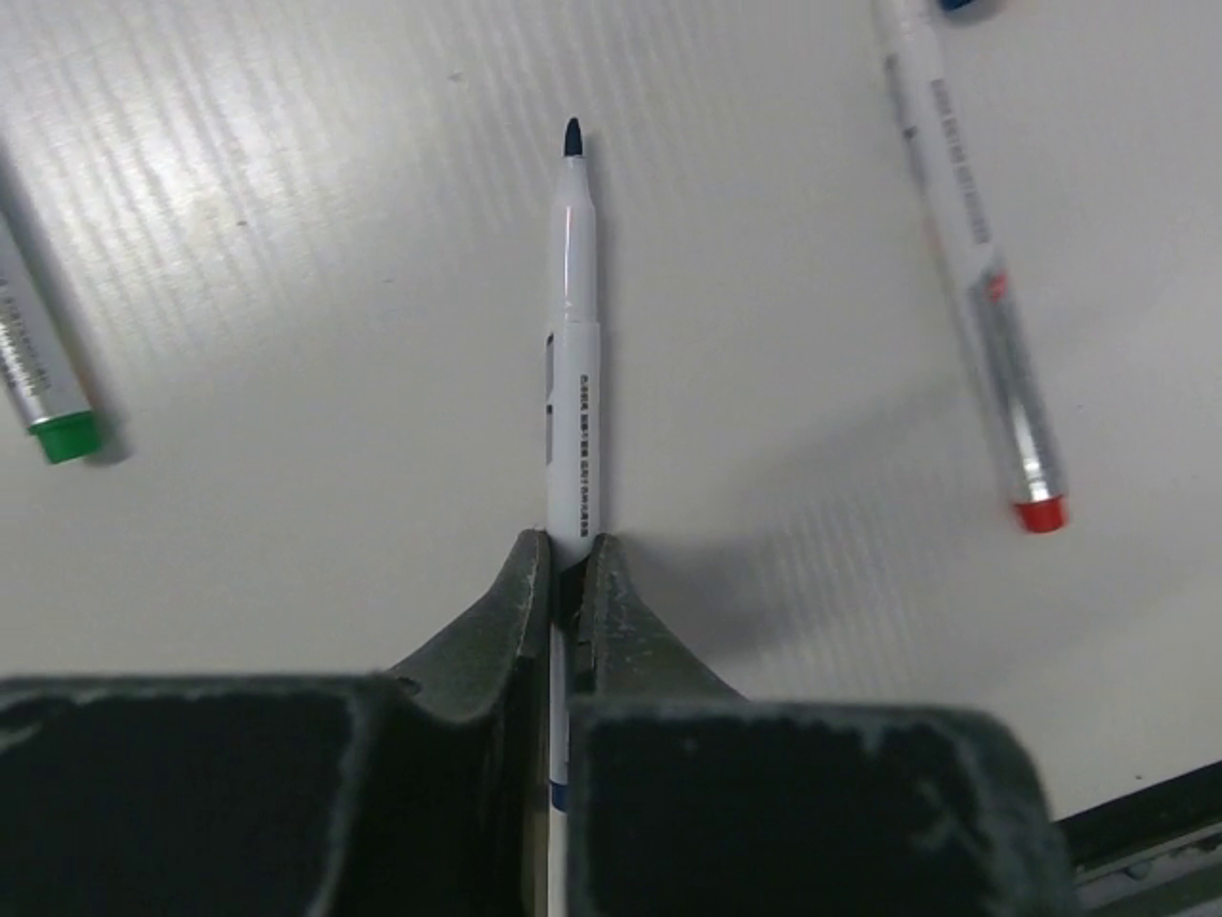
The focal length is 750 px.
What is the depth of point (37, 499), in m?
0.143
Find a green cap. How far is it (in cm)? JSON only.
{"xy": [69, 438], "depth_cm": 13.5}
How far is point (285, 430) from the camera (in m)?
0.144
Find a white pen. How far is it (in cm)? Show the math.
Position in the image: (986, 306)
Edge pixels: (947, 270), (1001, 254)
Size in pixels = sqrt((1001 - 947)^2 + (270 - 254)^2) = 56 px
Actual size ≈ 1.1 cm
Depth = focal length * actual size / size in pixels = 750 * 1.1 / 56 = 14.7 cm
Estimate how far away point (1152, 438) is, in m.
0.156
